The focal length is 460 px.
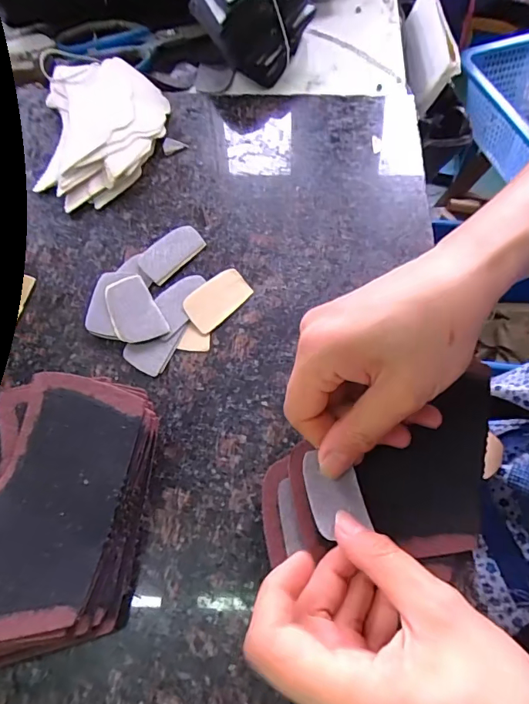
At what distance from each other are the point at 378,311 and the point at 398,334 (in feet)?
0.047

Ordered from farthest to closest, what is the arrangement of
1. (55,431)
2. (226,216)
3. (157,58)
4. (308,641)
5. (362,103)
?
1. (157,58)
2. (362,103)
3. (226,216)
4. (55,431)
5. (308,641)

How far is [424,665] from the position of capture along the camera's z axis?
0.167 meters

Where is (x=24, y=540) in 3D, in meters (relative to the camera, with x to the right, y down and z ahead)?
(-0.115, 0.090, 0.219)

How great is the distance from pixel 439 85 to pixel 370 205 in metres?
0.220

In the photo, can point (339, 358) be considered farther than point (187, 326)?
No

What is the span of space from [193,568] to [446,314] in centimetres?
18.2

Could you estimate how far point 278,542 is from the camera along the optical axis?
0.236 m

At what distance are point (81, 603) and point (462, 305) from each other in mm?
221

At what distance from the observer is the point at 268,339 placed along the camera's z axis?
0.299 m

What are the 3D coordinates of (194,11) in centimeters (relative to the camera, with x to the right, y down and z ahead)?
(-6.2, -30.2, 40.5)

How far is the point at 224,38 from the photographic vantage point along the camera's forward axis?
0.384m

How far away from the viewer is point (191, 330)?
301mm

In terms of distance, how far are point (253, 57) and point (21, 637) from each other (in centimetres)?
45.5

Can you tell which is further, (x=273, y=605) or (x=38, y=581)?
(x=38, y=581)

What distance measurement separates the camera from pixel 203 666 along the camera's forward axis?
0.727 ft

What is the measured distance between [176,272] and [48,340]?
0.316 ft

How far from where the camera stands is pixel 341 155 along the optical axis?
1.221ft

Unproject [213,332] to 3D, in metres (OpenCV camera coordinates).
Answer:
(-0.034, -0.013, 0.300)

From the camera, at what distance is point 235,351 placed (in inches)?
11.62

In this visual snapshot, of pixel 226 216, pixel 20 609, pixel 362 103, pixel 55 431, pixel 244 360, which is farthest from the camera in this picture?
pixel 362 103

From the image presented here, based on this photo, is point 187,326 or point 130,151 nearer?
point 187,326

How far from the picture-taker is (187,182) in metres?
0.363
